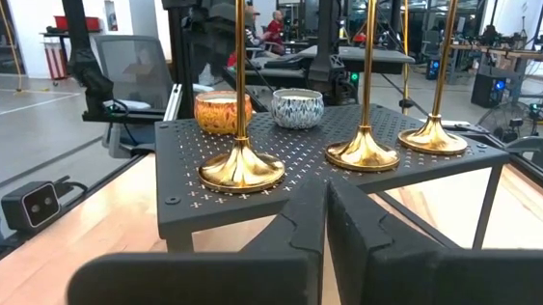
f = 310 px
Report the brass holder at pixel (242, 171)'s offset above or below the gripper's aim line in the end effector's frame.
down 49 mm
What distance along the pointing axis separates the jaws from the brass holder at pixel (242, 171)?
approximately 107 mm
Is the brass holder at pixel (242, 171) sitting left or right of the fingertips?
left
